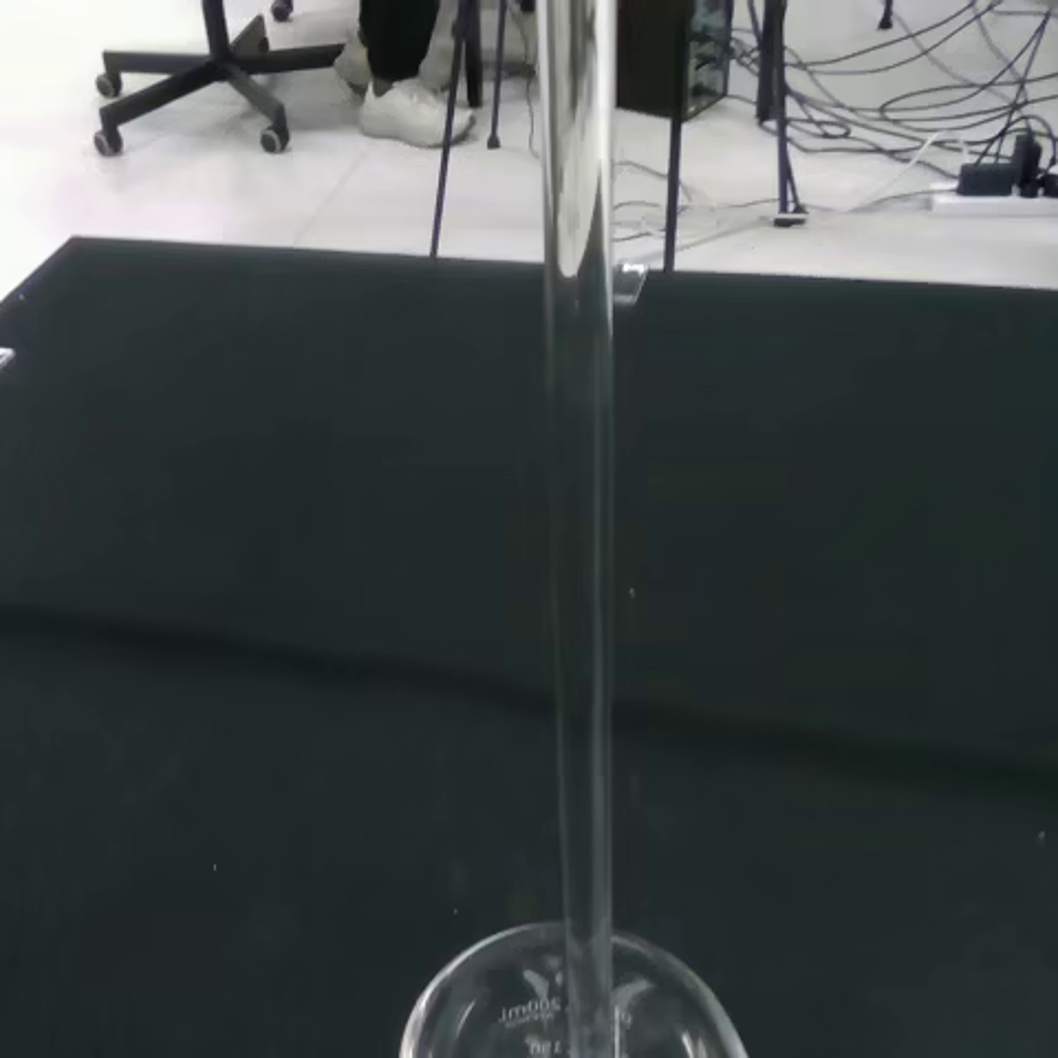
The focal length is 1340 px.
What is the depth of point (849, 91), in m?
2.78
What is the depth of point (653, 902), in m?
0.41
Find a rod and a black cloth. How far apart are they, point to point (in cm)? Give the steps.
Rod: pixel (587, 649), depth ~ 49.3 cm
Black cloth: pixel (106, 721), depth ~ 48.7 cm
Difference across the image ~ 17.6 cm
Depth difference = 49.3 - 48.7 = 0.6 cm
Total distance = sqrt(difference across the image**2 + depth difference**2) = sqrt(17.6**2 + 0.6**2) = 17.6 cm
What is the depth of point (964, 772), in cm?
43.6
